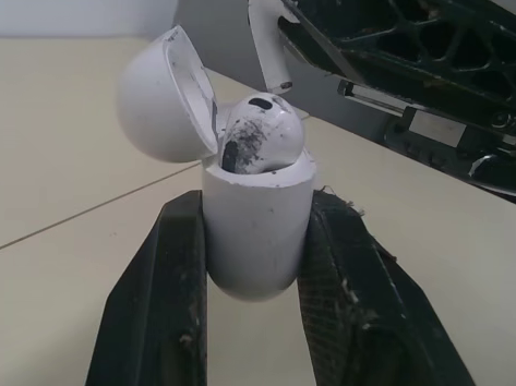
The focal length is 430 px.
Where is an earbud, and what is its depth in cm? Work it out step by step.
Pixel: (263, 135)
Opposite edges: (224, 133), (303, 133)
Apparent size = 303 − 224 = 79 px
Physical size ≈ 1.4 cm
Depth = focal length × physical size ÷ apparent size = 430 × 1.4 ÷ 79 = 7.6 cm
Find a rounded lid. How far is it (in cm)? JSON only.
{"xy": [166, 101], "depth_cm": 6.8}
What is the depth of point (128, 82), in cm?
7.0
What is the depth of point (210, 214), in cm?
7.7
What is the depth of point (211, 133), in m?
0.072
